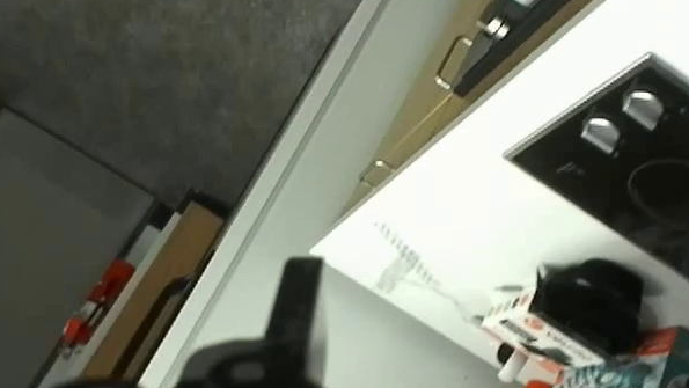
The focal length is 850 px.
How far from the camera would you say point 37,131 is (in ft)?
15.668

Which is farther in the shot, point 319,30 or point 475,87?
point 319,30

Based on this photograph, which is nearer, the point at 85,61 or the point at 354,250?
the point at 354,250

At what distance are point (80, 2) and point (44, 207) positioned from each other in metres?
1.814

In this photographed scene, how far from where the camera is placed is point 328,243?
167.7 cm

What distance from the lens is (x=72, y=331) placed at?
14.197ft

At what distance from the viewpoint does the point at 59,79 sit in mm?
3807

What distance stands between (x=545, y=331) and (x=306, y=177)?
717 millimetres

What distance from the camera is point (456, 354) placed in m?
1.784

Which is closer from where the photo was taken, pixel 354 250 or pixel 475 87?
pixel 475 87

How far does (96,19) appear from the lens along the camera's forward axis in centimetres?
318.3

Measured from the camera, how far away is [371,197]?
4.666ft

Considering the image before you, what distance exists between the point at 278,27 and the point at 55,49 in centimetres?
126.9

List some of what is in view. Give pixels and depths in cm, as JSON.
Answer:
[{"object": "black cooktop", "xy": [680, 192], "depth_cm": 100.4}]

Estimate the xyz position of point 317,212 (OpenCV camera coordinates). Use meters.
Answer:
(-0.057, 0.040, 1.873)

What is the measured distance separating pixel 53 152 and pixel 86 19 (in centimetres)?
170.2

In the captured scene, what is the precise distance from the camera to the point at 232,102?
3.328m

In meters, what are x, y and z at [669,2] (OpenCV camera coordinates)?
(0.303, -0.178, 0.776)
